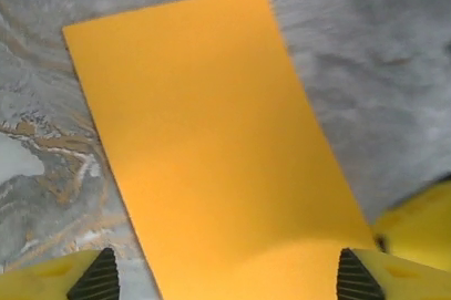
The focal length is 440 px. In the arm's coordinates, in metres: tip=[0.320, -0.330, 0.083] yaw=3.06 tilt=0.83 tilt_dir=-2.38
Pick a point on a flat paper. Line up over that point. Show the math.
Flat paper: pixel (204, 144)
Going straight down, the gripper lands at: (110, 234)
Gap right in the image ≈ 0.038 m
Gap up in the image ≈ 0.032 m
Image right, in the arm's axes = (cos(yaw), sin(yaw)) = (cos(3.06), sin(3.06)) = (-0.997, 0.082)
Image up, in the arm's axes = (-sin(yaw), cos(yaw)) = (-0.082, -0.997)
Move = gap right · image right + gap up · image up = 0.038 · (-0.997, 0.082) + 0.032 · (-0.082, -0.997) = (-0.041, -0.029) m
New position = tip + move = (0.320, -0.330) + (-0.041, -0.029) = (0.279, -0.359) m
Distance to move = √((-0.041)² + (-0.029)²) = 0.050 m
Already lined up (within 0.02 m)? 0.050 ≥ 0.02, so no
